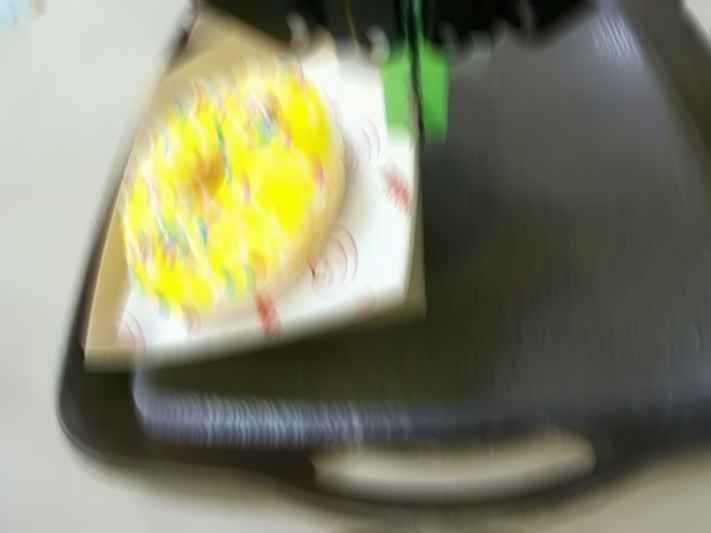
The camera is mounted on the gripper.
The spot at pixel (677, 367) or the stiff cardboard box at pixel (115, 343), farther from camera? The stiff cardboard box at pixel (115, 343).
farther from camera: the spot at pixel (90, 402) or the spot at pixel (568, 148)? The spot at pixel (568, 148).
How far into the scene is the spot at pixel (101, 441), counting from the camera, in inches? 6.6in.
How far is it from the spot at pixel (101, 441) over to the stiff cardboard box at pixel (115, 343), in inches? 1.5in.
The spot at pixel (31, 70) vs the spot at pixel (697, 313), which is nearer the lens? The spot at pixel (697, 313).
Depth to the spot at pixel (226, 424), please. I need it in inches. 7.1in.
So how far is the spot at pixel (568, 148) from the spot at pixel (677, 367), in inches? 4.1in.
